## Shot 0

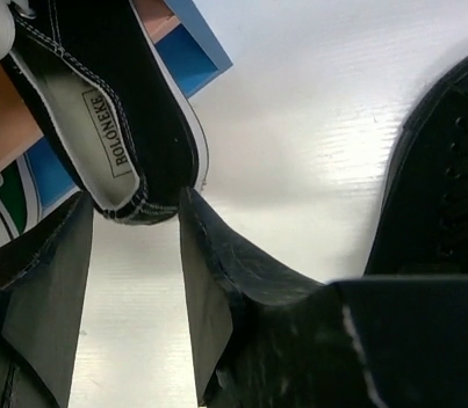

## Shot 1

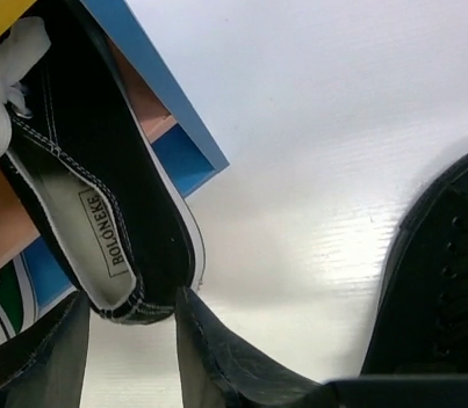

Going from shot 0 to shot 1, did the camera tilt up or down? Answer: up
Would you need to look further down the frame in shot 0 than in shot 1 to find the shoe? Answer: no
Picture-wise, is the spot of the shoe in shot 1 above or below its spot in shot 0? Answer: below
